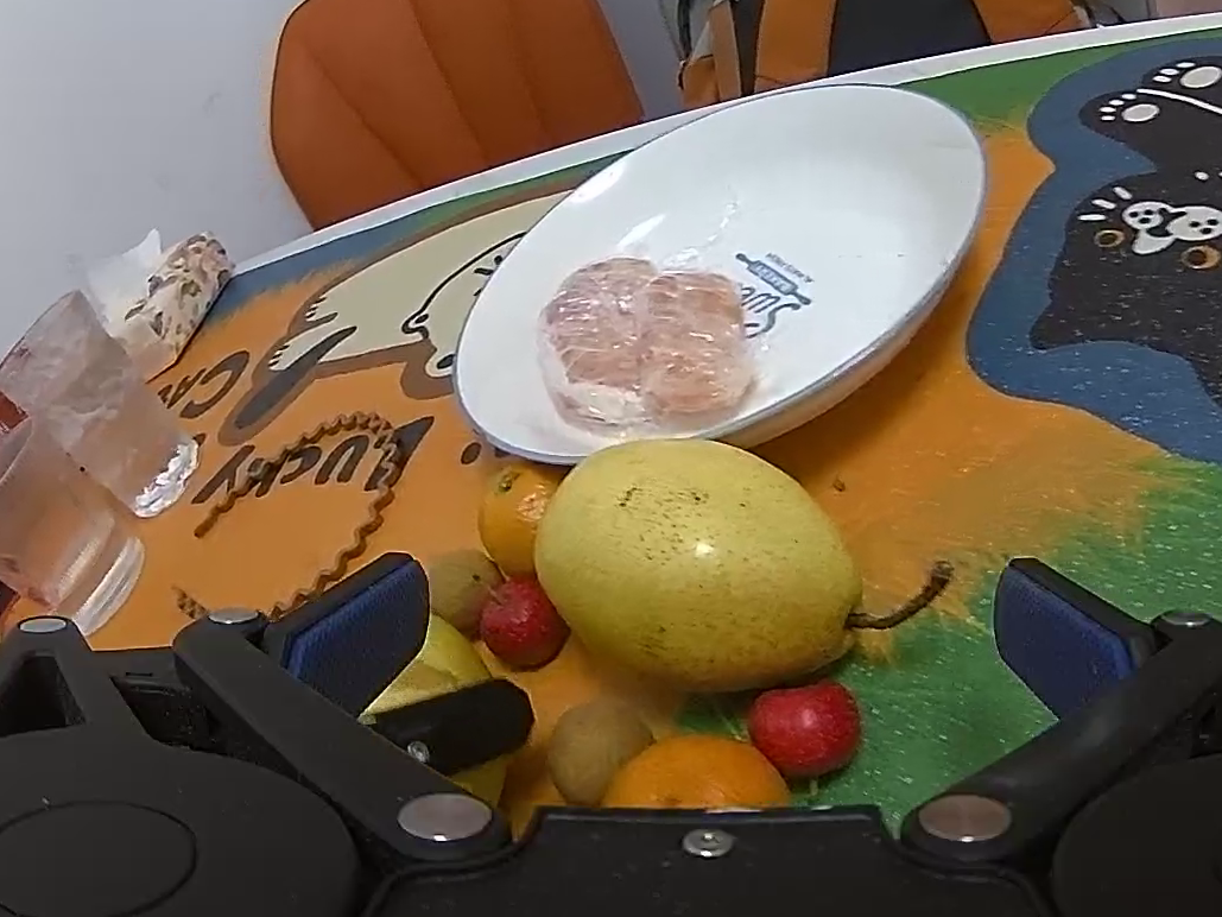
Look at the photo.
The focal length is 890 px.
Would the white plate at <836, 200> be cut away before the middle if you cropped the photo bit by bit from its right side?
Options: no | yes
yes
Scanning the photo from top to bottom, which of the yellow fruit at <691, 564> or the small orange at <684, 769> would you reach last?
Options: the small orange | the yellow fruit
the small orange
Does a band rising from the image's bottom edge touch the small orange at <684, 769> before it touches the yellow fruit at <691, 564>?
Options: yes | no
yes
